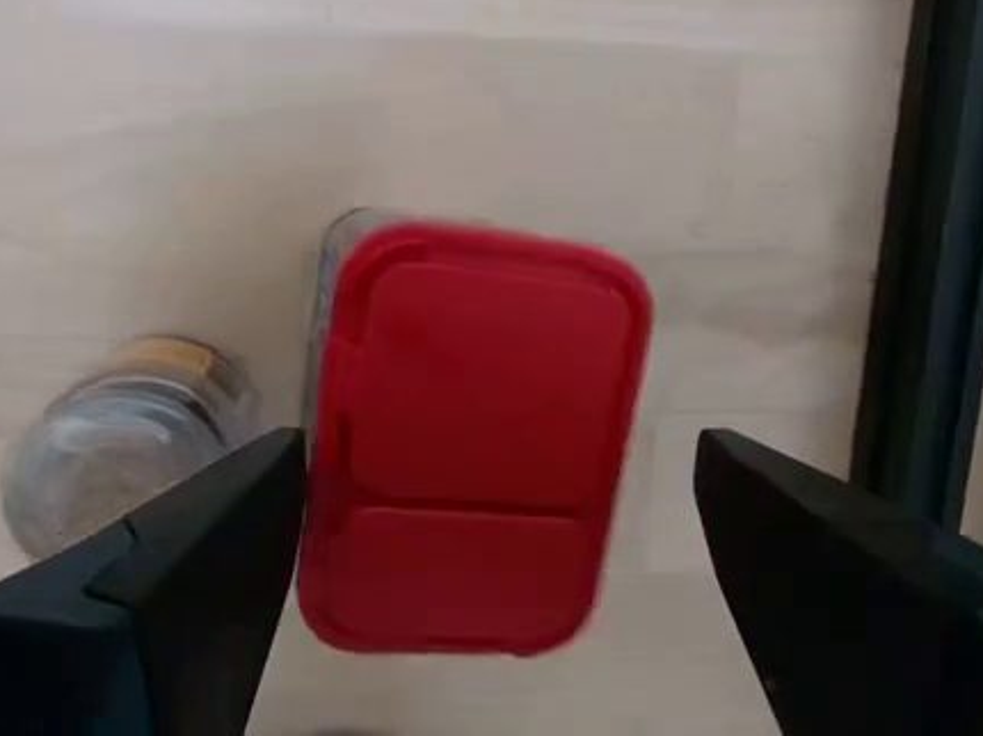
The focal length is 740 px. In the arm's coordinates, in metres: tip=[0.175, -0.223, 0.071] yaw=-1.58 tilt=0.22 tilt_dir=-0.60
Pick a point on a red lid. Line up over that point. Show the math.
Red lid: pixel (490, 321)
Spot straight below the gripper: (505, 456)
Gap right in the picture ≈ -0.003 m
Gap up in the picture ≈ 0.020 m
Picture right, in the arm's axes = (cos(yaw), sin(yaw)) = (cos(-1.58), sin(-1.58)) = (-0.009, -1.000)
Picture up, in the arm's axes = (-sin(yaw), cos(yaw)) = (1.000, -0.009)
Move = gap right × picture right + gap up × picture up = -0.003 × (-0.009, -1.000) + 0.020 × (1.000, -0.009) = (0.020, 0.003) m
Goal = tip + move = (0.175, -0.223) + (0.020, 0.003) = (0.195, -0.220) m
Length of the move = √(0.020² + 0.003²) = 0.02022 m
Lined up before moving (within 0.02 m)? 0.02022 ≥ 0.02, so no
